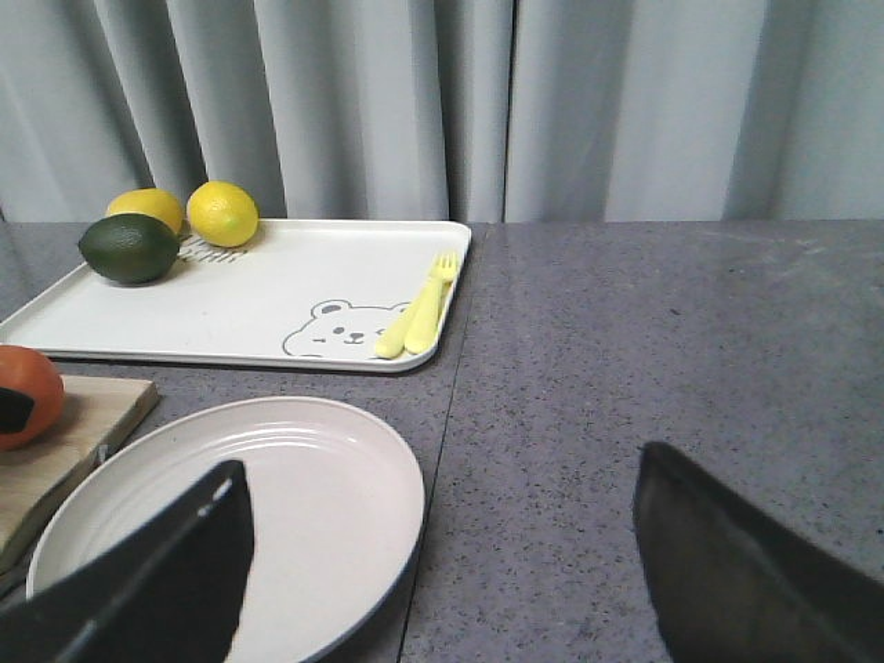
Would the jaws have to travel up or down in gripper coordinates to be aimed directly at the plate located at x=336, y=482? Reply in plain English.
Shift down.

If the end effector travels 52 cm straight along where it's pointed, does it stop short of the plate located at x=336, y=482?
Nope.

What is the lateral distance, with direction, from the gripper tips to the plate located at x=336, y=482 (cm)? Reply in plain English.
Around 6.5 cm to the left.

